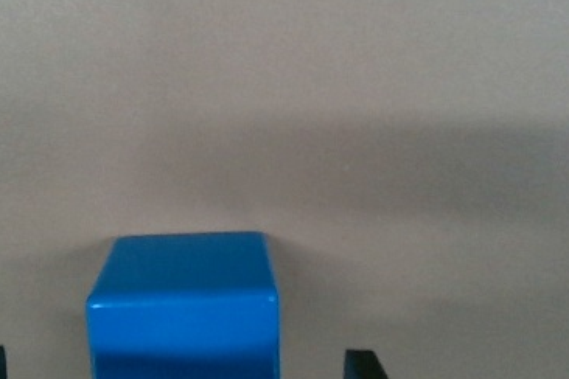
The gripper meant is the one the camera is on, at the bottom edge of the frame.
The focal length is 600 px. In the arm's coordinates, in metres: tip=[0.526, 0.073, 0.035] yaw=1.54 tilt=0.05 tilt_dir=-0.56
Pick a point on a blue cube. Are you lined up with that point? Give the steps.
Blue cube: at (184, 347)
Where the gripper would land: (181, 367)
Gap right in the picture ≈ 0.001 m
Gap up in the picture ≈ 0.007 m
Picture right, in the arm's axes = (cos(yaw), sin(yaw)) = (cos(1.54), sin(1.54)) = (0.031, 1.000)
Picture up, in the arm's axes = (-sin(yaw), cos(yaw)) = (-1.000, 0.031)
Move = gap right * picture right + gap up * picture up = 0.001 * (0.031, 1.000) + 0.007 * (-1.000, 0.031) = (-0.007, 0.001) m
New position = tip + move = (0.526, 0.073) + (-0.007, 0.001) = (0.519, 0.074) m
Length of the move = sqrt((-0.007)^2 + 0.001^2) = 0.007 m
Lined up (within 0.02 m)? 0.007 < 0.02, so yes
